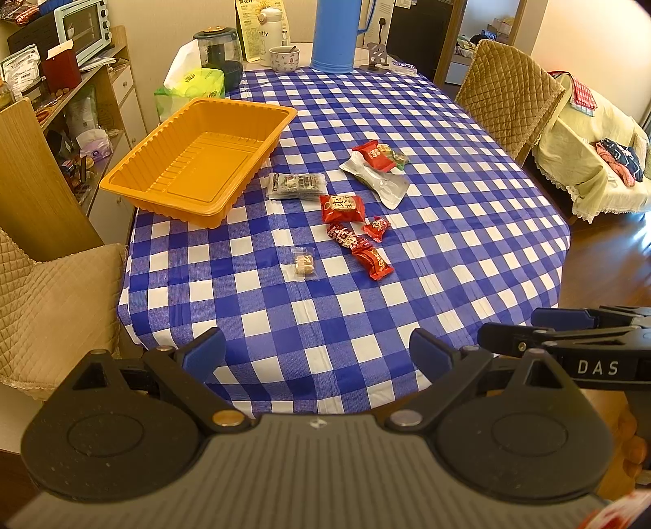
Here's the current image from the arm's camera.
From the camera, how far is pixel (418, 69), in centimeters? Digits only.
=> 118.2
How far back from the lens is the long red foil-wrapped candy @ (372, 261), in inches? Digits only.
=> 14.1
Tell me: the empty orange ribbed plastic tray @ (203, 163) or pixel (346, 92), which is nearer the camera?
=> empty orange ribbed plastic tray @ (203, 163)
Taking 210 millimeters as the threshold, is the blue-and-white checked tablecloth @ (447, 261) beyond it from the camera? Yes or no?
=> Yes.
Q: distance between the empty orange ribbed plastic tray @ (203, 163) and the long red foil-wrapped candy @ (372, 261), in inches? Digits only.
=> 12.8
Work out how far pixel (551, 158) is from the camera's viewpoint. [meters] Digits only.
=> 1.558
